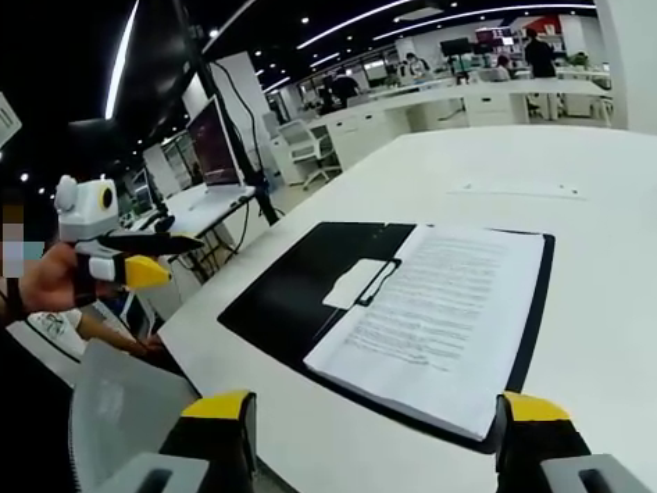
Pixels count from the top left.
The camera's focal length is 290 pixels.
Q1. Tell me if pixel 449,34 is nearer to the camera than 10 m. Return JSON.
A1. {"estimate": true}

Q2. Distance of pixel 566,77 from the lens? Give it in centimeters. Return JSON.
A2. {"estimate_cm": 283.2}

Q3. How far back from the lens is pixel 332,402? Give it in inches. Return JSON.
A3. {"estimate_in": 10.8}

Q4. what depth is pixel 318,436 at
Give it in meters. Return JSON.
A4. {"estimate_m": 0.245}

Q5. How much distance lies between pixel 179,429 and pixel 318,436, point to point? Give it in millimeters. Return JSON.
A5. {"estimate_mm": 188}

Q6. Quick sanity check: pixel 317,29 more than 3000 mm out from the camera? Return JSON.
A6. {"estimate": true}

